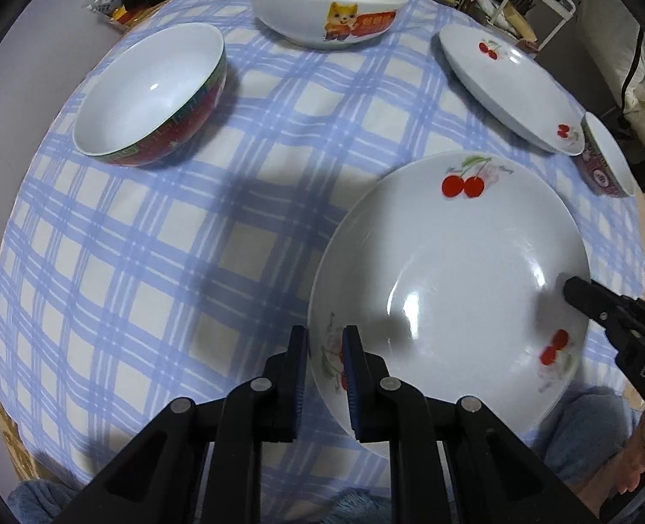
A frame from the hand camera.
How far back from the lens is the spot at pixel (x=300, y=474)? Reply in plain English.
From where the picture was taken, the spot at pixel (x=300, y=474) is about 5.2 in away.
Tell me how far into the scene the spot at pixel (x=370, y=213) sits, measured from the camera. Reply in plain English.
Relative to the camera, the spot at pixel (x=370, y=213) sits at a depth of 4.9 in.
In terms of distance from the camera, does the spot at pixel (x=142, y=339) exceed the spot at pixel (x=259, y=86)?
No
So how far away from us is the spot at pixel (x=182, y=78) in this picture? Reply in plain English.
The distance between the lens and the spot at pixel (x=182, y=78) is 6.0 in.
what is distance between the spot at pixel (x=144, y=414) and the spot at pixel (x=252, y=46)
Reply in plain English.
The spot at pixel (x=144, y=414) and the spot at pixel (x=252, y=46) are 11.5 in apart.
What distance is the spot at pixel (x=252, y=46) from the camera at? Reply in plain English.
From the lens, the spot at pixel (x=252, y=46) is about 6.4 in away.
If I'm looking through this camera, how far away is the spot at pixel (x=144, y=414)? Reply in plain English.
The spot at pixel (x=144, y=414) sits 4.9 in from the camera.
